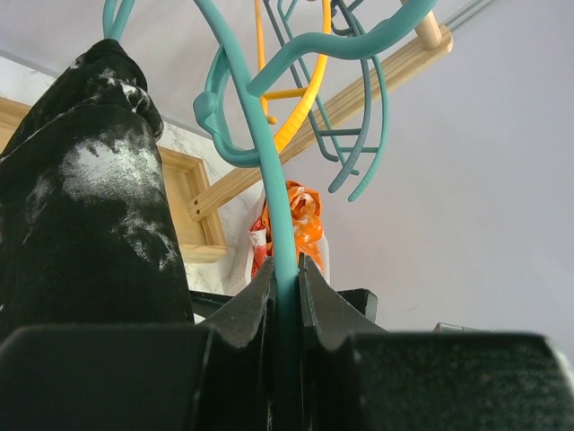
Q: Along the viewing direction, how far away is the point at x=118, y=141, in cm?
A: approx. 18.9 cm
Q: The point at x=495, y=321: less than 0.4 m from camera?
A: no
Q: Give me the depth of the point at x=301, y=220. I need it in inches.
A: approx. 29.4 in
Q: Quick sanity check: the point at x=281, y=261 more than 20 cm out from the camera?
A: no
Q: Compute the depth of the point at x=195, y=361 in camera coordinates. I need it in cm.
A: approx. 3.7 cm
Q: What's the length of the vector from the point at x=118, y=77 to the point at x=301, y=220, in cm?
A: approx. 55.7 cm
